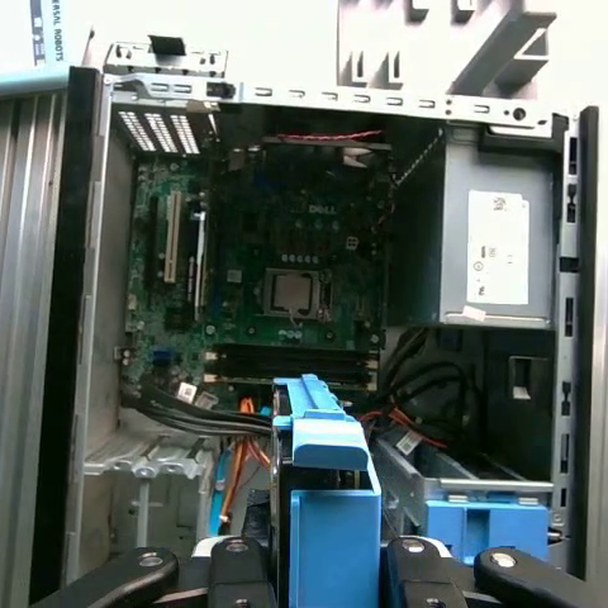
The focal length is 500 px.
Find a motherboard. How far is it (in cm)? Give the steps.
Position in the image: (257, 252)
Endpoints: (130, 270), (384, 282)
Apparent size = √((384 - 130)² + (282 - 270)²) = 254 px
Real size ≈ 24.4 cm
Distance = focal length × real size / apparent size = 500 × 24.4 / 254 = 48.0 cm
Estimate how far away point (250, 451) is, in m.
0.416
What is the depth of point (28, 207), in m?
0.495
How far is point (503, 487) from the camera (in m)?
0.330
